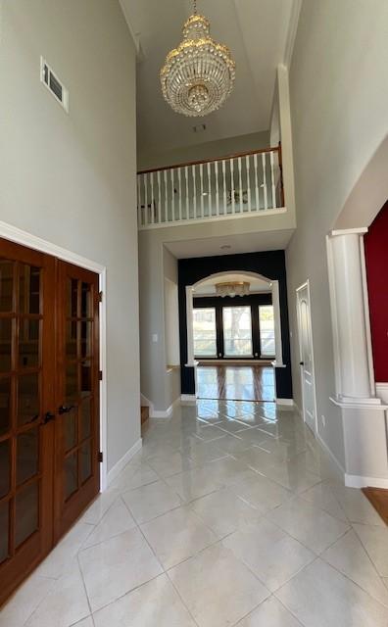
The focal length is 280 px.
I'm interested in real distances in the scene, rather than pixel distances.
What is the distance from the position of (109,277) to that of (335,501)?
9.80ft

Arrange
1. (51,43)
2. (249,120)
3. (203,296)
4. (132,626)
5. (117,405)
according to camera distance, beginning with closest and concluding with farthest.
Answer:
(132,626)
(51,43)
(117,405)
(249,120)
(203,296)

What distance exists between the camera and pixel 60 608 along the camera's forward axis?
59.1 inches

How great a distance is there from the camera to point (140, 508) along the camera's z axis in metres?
2.36

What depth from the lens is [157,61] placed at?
462 cm

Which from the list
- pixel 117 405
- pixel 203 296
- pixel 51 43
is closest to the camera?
pixel 51 43

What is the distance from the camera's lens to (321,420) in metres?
3.39

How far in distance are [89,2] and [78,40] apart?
67 centimetres

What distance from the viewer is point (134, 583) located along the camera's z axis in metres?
1.66

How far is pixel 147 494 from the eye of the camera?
2.57 meters

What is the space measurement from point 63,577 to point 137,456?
1644 mm

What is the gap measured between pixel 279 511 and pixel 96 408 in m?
1.83

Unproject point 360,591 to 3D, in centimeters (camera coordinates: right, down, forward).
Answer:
(95, 158, 157)

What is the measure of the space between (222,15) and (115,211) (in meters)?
3.52

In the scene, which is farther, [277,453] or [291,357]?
[291,357]

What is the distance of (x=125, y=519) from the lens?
2234mm

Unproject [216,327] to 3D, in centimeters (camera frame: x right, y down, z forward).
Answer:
(96, 62, 1202)

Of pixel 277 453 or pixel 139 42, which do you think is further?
pixel 139 42

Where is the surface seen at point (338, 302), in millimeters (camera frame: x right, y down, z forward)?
(1428, -111, 2721)

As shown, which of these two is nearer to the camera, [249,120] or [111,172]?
[111,172]

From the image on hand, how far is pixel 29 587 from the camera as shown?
5.35ft

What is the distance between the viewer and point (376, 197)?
6.98 ft

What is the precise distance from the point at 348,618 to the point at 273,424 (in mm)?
2914
